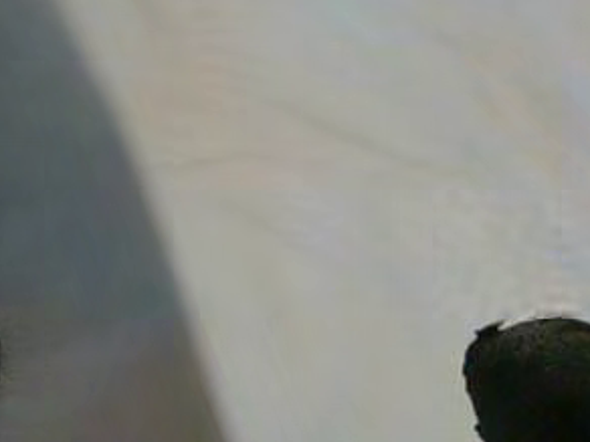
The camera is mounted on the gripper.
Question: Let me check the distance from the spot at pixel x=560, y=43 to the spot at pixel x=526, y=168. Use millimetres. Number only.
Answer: 70

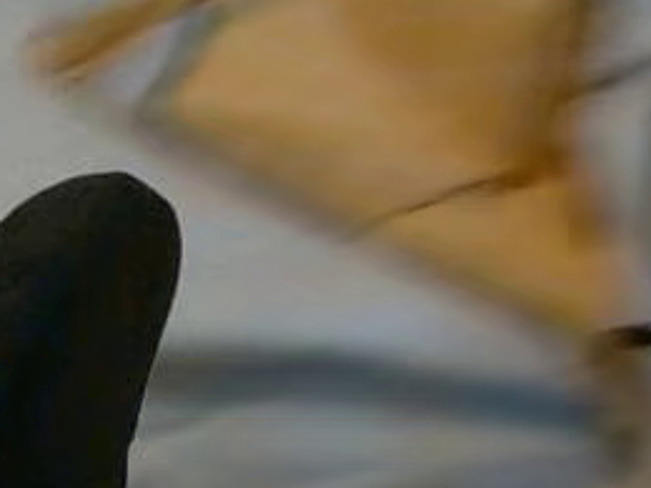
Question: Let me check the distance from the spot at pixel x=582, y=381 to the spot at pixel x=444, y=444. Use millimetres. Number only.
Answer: 48

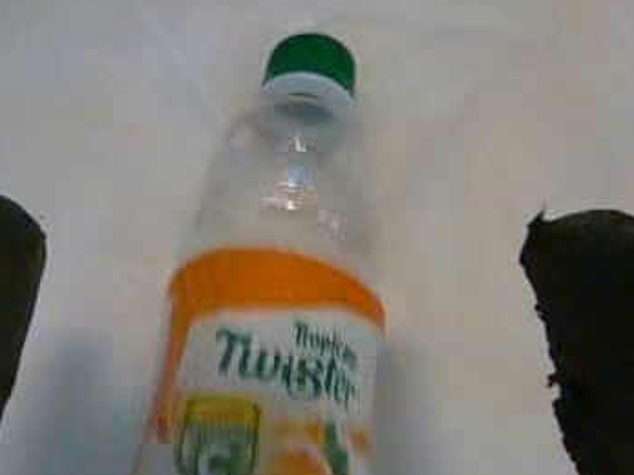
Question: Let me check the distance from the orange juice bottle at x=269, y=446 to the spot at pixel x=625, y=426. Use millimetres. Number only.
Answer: 92

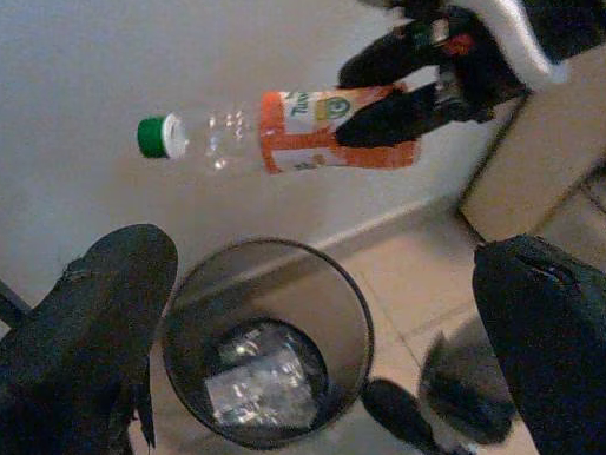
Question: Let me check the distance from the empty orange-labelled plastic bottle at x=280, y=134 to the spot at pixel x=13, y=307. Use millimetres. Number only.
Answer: 333

